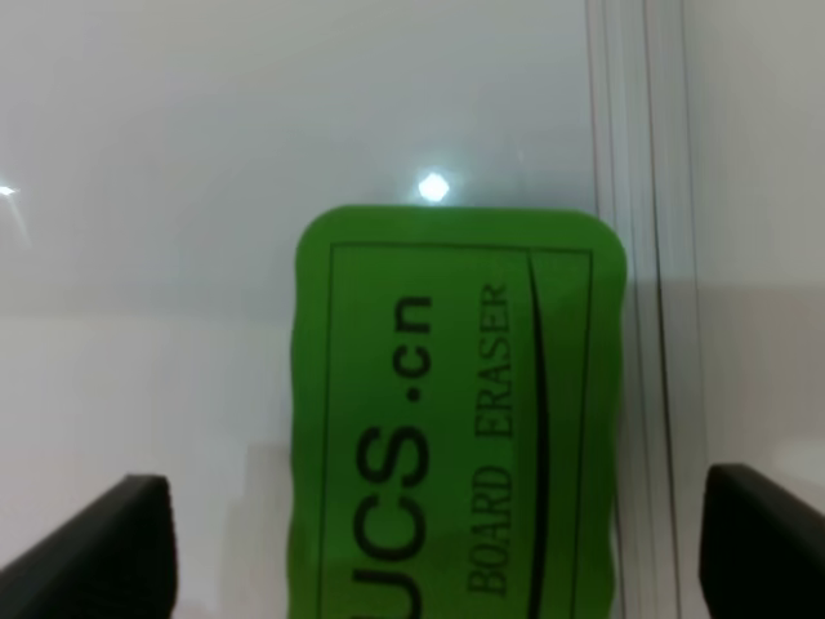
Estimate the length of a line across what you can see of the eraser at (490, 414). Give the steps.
Physical size ≈ 6.2 cm
Endpoints: (293, 411), (616, 417)
Size in the image = √((616 - 293)² + (417 - 411)²) = 323 px
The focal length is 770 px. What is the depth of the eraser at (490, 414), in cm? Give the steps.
Depth = focal length × physical size / size in the image = 770 × 6.2 / 323 = 14.8 cm
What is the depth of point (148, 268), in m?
0.18
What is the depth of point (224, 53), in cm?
17.3
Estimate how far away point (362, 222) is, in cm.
15.1
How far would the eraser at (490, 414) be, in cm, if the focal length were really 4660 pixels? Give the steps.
Depth = focal length × physical size / size in the image = 4660 × 6.2 / 323 = 89.4 cm
